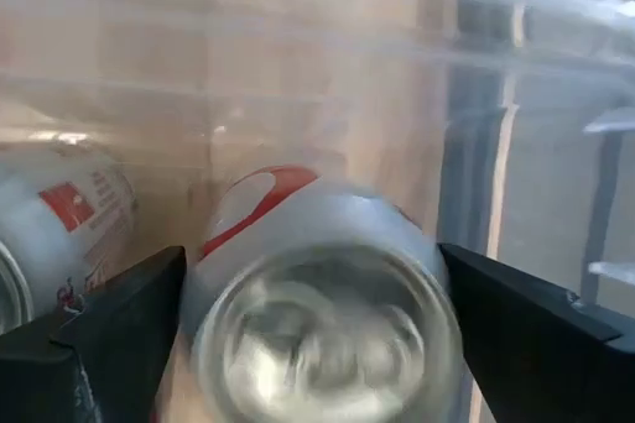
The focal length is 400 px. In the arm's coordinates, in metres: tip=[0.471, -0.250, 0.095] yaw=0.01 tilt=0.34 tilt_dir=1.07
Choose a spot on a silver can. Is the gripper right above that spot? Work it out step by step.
Silver can: at (321, 328)
Spot straight below the gripper: (319, 268)
Offset right in the picture ~ -0.006 m
Offset up in the picture ~ -0.008 m
Picture right, in the arm's axes = (cos(yaw), sin(yaw)) = (cos(0.01), sin(0.01)) = (1.000, 0.010)
Picture up, in the arm's axes = (-sin(yaw), cos(yaw)) = (-0.010, 1.000)
Move = offset right * picture right + offset up * picture up = -0.006 * (1.000, 0.010) + (-0.008) * (-0.010, 1.000) = (-0.006, -0.008) m
Goal = tip + move = (0.471, -0.250) + (-0.006, -0.008) = (0.465, -0.258) m
Length of the move = sqrt((-0.006)**2 + (-0.008)**2) = 0.010 m
Lined up (within 0.02 m)? 0.010 < 0.02, so yes
